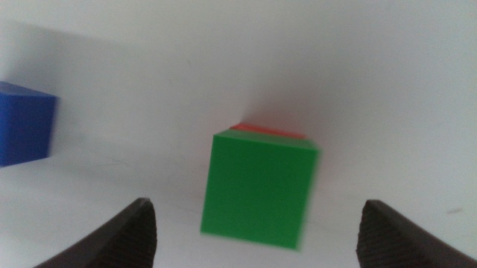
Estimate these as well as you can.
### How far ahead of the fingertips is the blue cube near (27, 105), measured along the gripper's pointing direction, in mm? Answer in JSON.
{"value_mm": 145}

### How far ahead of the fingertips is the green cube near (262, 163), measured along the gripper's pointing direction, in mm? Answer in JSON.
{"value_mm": 58}

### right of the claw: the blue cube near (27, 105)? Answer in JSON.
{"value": false}

